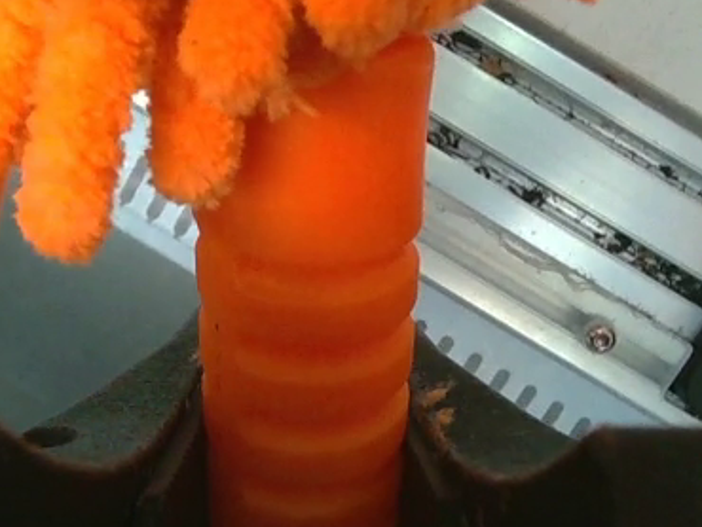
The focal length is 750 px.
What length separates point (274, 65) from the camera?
6.1 centimetres

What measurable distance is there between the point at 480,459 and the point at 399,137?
3.3 cm

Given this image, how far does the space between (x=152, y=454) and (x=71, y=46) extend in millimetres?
37

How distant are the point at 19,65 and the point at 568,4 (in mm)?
219

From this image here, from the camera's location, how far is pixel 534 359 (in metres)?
0.263

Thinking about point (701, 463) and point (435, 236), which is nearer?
point (701, 463)

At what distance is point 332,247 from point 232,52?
0.024 m

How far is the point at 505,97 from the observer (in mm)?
249

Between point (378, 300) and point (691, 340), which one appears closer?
point (378, 300)

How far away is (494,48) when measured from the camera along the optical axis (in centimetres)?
24.9

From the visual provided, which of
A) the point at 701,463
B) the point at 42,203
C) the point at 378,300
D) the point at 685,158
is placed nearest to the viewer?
the point at 701,463

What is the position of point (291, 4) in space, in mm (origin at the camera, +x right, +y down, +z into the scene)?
(-5, -22, 62)

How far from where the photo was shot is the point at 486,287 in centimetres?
25.8

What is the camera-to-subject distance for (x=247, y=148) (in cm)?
7.2

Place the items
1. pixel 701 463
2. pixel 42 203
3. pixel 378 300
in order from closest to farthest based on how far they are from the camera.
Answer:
pixel 701 463, pixel 42 203, pixel 378 300

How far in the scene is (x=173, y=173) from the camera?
68 millimetres

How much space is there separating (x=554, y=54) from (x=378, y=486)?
19.6cm

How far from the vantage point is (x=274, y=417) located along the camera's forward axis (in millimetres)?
84

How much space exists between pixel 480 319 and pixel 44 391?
6.20 inches

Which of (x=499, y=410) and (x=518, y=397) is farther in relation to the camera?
(x=518, y=397)

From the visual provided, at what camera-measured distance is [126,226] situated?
257 millimetres

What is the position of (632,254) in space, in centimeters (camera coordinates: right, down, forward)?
(9.5, -0.3, 25.9)

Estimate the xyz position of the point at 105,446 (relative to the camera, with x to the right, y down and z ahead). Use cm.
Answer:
(-2.4, 1.8, 7.3)
